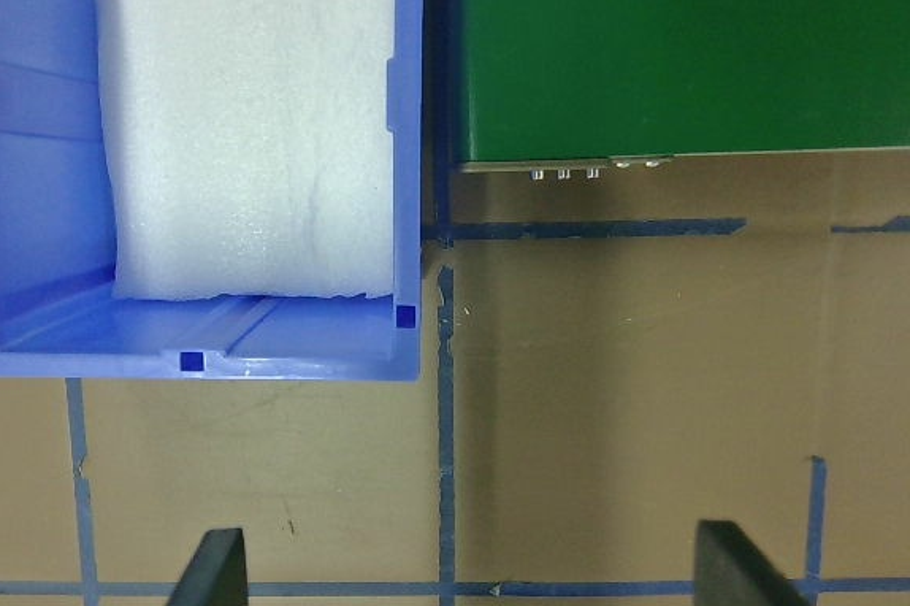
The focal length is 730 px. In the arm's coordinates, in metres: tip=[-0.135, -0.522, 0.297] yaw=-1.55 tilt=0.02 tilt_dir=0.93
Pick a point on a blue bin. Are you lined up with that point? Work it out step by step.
Blue bin: at (45, 314)
Spot straight below the gripper: (437, 320)
Gap right in the picture ≈ -0.199 m
Gap up in the picture ≈ 0.023 m
Picture right, in the arm's axes = (cos(yaw), sin(yaw)) = (cos(-1.55), sin(-1.55)) = (0.021, -1.000)
Picture up, in the arm's axes = (-sin(yaw), cos(yaw)) = (1.000, 0.021)
Move = gap right · picture right + gap up · picture up = -0.199 · (0.021, -1.000) + 0.023 · (1.000, 0.021) = (0.019, 0.199) m
New position = tip + move = (-0.135, -0.522) + (0.019, 0.199) = (-0.116, -0.323) m
Length of the move = √(0.019² + 0.199²) = 0.200 m
Lined up (within 0.02 m)? 0.200 ≥ 0.02, so no
